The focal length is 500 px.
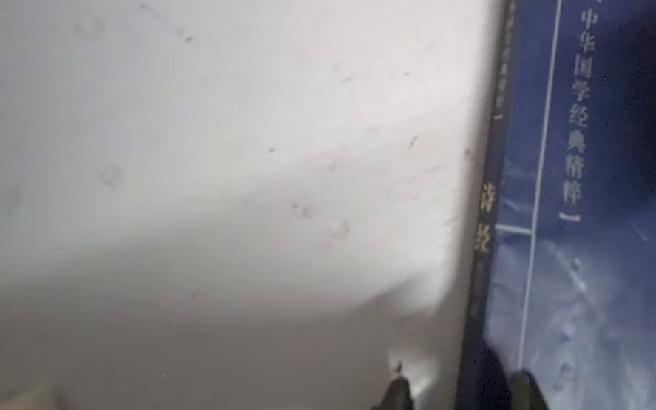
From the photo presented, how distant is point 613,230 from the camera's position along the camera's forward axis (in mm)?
96

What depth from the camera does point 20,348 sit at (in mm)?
96

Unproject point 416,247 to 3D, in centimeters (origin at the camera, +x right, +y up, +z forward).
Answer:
(1.9, -0.8, 10.3)

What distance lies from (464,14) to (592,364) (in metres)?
0.07

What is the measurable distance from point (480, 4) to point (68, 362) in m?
0.10

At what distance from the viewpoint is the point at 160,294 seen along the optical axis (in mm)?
98

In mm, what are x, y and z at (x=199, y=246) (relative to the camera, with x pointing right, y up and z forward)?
(-21, -6, 99)

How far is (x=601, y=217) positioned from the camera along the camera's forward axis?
9.5 cm

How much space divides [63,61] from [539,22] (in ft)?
0.29

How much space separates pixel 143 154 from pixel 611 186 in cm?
9.0

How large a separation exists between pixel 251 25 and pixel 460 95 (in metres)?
0.04

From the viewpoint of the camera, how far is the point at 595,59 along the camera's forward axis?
94 mm

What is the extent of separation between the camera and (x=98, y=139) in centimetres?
9.6

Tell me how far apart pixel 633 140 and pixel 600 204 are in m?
0.01

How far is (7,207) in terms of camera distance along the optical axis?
0.10m

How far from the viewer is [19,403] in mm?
93

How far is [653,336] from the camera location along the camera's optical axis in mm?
97

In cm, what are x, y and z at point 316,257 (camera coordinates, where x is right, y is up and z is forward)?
(-0.1, -0.9, 10.1)
